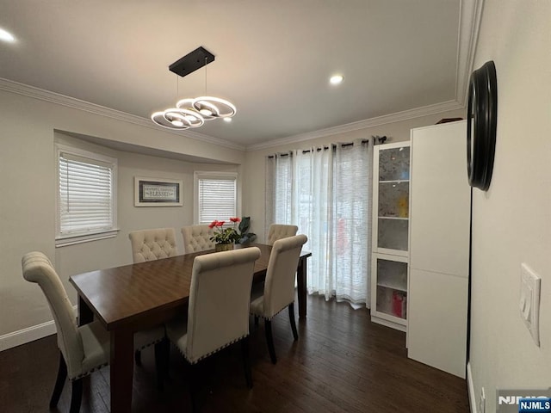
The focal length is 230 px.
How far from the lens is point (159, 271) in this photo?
83.6 inches

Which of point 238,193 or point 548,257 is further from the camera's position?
point 238,193

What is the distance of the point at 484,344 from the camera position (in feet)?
3.88

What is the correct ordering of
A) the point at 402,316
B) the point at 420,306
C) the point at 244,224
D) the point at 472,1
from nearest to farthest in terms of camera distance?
the point at 472,1 < the point at 420,306 < the point at 402,316 < the point at 244,224

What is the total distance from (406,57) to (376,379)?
104 inches

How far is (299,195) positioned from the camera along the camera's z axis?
156 inches

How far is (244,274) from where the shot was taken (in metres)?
1.67

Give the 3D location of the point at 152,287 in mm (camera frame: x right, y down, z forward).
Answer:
(-918, 609, 1732)

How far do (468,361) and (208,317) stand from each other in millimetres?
2073

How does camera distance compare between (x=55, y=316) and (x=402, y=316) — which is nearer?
(x=55, y=316)

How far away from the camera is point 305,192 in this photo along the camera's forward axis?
153 inches

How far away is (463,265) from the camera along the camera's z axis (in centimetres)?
191

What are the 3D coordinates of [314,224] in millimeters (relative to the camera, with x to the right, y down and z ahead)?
(635, 286, 3750)

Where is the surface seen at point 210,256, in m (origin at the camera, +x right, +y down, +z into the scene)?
(-0.40, 0.31, 1.44)

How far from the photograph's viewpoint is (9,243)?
2.27 m

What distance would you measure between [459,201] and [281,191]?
8.80 feet

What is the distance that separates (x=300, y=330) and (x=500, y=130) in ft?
8.22

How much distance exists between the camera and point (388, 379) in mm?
1899

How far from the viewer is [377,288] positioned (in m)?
2.87

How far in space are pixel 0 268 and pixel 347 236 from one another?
12.8 feet

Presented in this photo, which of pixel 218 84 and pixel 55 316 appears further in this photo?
pixel 218 84

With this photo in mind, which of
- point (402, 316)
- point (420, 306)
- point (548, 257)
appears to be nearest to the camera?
point (548, 257)

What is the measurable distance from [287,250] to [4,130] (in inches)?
117
